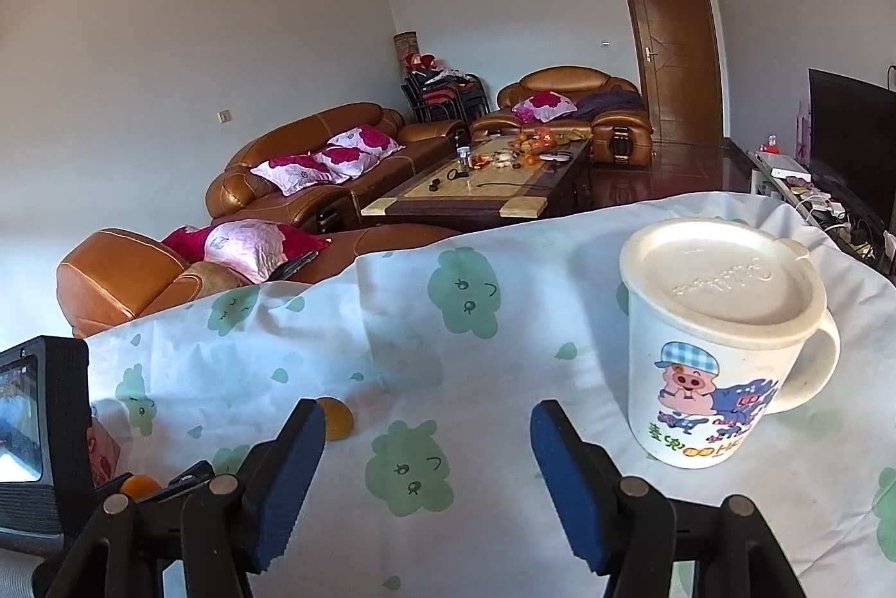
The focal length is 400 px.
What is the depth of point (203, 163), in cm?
233.3
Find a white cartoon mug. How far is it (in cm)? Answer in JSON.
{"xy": [726, 300], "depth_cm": 12.4}
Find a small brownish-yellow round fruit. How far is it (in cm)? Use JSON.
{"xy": [337, 413], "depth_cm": 22.7}
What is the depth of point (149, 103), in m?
1.874
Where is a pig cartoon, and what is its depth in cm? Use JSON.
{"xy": [690, 370], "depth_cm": 12.2}
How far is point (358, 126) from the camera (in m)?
3.111
